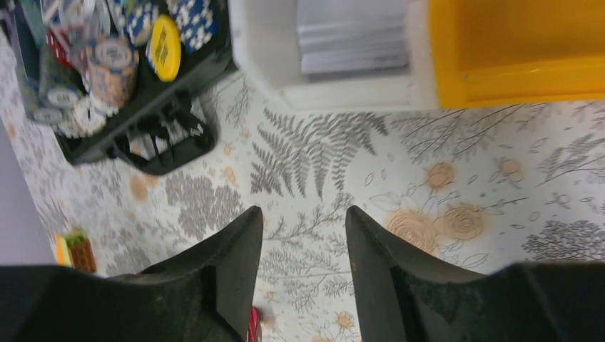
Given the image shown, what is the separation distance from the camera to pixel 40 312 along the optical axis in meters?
0.03

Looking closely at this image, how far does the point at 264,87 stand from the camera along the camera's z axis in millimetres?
220

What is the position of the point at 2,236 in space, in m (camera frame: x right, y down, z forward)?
(-0.645, 0.133, 0.651)

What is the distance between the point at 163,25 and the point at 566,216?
32.6 cm

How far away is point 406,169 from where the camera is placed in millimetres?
242

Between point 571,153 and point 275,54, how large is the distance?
204 mm

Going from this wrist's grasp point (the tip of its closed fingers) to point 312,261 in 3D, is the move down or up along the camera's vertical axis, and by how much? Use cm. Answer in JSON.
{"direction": "down", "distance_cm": 6.8}

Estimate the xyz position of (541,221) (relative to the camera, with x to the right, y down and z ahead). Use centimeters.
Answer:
(15.9, 3.1, 20.6)

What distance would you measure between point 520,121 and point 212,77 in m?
0.24

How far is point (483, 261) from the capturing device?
0.23 m

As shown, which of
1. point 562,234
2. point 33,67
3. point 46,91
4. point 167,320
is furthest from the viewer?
point 33,67

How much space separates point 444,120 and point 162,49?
233 millimetres

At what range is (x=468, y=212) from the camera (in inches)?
8.93

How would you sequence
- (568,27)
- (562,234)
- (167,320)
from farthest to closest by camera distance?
(562,234) > (568,27) > (167,320)

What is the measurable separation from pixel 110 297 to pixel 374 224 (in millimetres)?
90

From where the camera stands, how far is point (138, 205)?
438 millimetres

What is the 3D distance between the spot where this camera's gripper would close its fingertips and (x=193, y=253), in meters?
0.07

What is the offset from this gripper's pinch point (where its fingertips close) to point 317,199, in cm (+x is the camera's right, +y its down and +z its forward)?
(1.2, 0.5, 13.9)

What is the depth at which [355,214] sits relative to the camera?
0.13m

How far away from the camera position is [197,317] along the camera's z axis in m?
0.06

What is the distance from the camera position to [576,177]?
0.628 ft

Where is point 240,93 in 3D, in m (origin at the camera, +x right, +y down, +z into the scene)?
(-0.065, -0.080, 0.304)

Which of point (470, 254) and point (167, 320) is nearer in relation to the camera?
point (167, 320)

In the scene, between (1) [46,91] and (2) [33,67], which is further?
(2) [33,67]

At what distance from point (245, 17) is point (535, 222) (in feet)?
0.77

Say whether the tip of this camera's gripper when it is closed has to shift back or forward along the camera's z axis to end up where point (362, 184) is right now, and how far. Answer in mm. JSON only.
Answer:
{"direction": "forward", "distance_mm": 114}

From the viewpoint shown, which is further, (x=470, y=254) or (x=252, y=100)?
(x=252, y=100)
